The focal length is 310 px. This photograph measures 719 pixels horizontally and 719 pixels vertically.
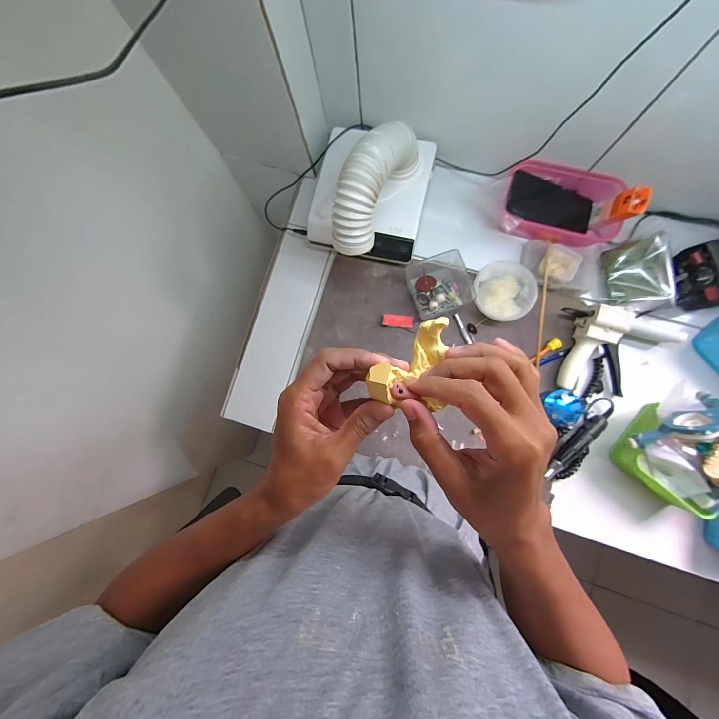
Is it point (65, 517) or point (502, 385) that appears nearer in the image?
point (502, 385)

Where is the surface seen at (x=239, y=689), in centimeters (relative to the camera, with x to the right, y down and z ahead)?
(-5.9, 16.3, 15.6)

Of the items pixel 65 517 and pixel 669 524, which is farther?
pixel 65 517

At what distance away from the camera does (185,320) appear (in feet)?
2.41

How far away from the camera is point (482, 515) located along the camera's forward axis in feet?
0.68

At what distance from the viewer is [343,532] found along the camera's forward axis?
0.930ft

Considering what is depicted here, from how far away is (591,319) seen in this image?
0.52 meters

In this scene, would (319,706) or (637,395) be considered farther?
(637,395)

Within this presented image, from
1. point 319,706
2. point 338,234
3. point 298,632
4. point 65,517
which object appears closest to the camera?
point 319,706

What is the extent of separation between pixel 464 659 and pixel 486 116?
2.453ft

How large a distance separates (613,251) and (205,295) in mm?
844

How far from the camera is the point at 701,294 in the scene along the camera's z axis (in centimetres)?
50.8

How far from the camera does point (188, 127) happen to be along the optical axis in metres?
0.58

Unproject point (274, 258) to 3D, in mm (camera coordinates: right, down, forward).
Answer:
(-168, -200, 626)

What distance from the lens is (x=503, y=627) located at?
0.23 metres

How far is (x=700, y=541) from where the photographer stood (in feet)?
1.68

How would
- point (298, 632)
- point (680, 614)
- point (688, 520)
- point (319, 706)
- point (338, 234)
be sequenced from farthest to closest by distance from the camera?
point (680, 614) > point (688, 520) > point (338, 234) > point (298, 632) > point (319, 706)

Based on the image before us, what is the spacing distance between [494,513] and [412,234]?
45.9 cm

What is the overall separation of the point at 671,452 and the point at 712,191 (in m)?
0.44

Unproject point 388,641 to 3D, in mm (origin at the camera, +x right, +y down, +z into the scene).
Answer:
(17, 171, 190)

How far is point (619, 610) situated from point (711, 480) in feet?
4.28

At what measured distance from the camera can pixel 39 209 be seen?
0.44 m
